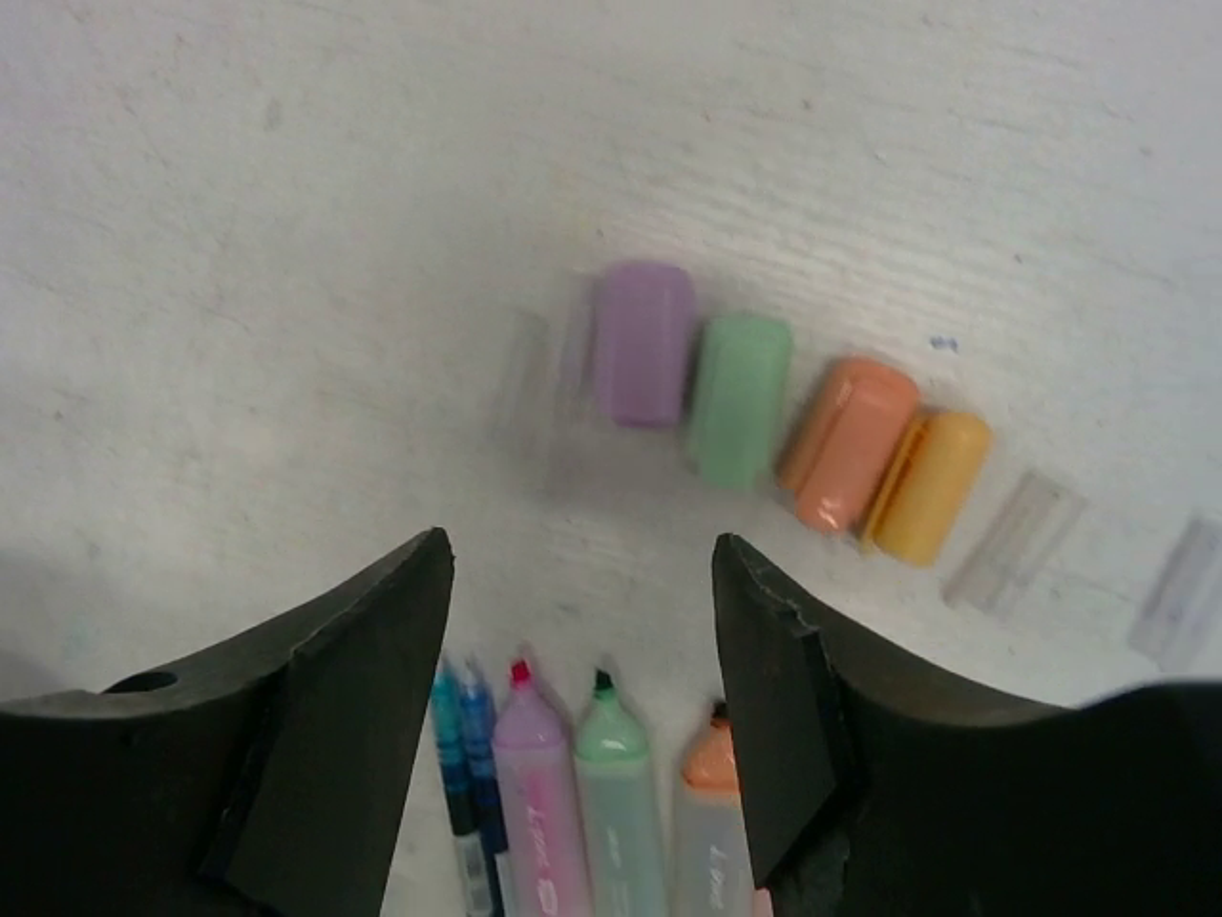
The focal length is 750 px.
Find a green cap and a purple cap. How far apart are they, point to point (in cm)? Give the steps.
Green cap: at (745, 352), depth ≈ 18.9 cm
Purple cap: at (646, 297), depth ≈ 19.0 cm
Gap across the image ≈ 2.9 cm
Depth gap = 19.0 − 18.9 = 0.1 cm
Distance = √(gap across the image² + depth gap²) = √(2.9² + 0.1²) = 2.9 cm
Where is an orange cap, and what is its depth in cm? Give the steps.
Location: (837, 457)
Opposite edges: (805, 521), (883, 366)
Size in pixels = √((883 − 805)² + (521 − 366)²) = 174 px
True size ≈ 4.4 cm
Depth = focal length × true size / size in pixels = 750 × 4.4 / 174 = 19.0 cm
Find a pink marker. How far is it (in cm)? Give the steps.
Location: (527, 740)
Opposite edges: (502, 796), (574, 785)
Size in pixels = √((574 − 502)² + (796 − 785)²) = 73 px
True size ≈ 2.3 cm
Depth = focal length × true size / size in pixels = 750 × 2.3 / 73 = 23.6 cm
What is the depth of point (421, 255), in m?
0.212
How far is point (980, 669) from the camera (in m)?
0.215
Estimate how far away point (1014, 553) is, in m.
0.207
